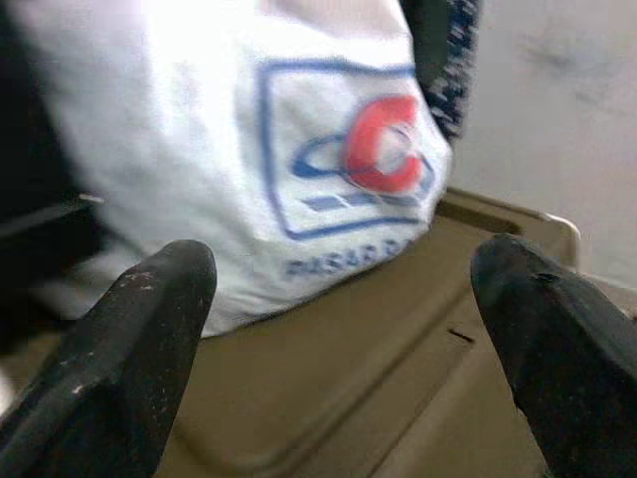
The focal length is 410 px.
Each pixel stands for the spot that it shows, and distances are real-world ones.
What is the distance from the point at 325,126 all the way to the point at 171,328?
18.6 cm

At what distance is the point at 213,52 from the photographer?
21.5 cm

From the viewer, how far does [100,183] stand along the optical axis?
0.212 m

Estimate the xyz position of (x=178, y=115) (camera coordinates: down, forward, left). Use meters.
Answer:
(-0.063, 0.207, 0.071)

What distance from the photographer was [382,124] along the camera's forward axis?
246mm

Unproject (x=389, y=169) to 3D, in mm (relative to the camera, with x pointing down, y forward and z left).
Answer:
(-44, 259, -45)

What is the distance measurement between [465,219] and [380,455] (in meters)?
0.253

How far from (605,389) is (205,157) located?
0.630 ft

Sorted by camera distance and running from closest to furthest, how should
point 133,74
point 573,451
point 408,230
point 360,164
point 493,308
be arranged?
point 573,451
point 493,308
point 133,74
point 360,164
point 408,230

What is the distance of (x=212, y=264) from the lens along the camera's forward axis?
3.98 inches

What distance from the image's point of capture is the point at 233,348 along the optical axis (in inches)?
9.82

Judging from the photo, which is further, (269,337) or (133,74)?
(269,337)

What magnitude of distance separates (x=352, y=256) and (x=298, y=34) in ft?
0.457

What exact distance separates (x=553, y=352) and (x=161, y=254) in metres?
0.076

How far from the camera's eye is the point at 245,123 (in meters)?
0.219

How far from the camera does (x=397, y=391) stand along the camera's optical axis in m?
0.217

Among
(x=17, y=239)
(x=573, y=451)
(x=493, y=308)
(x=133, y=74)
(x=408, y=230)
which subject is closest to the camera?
(x=573, y=451)

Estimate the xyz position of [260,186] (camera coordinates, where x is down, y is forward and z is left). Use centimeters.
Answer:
(-2.8, 22.4, 3.2)

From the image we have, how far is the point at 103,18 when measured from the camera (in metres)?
0.215

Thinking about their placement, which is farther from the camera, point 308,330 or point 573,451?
point 308,330

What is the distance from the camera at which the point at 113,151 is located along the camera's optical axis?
208 millimetres

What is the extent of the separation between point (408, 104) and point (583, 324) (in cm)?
20.9

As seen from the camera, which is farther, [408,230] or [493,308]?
[408,230]
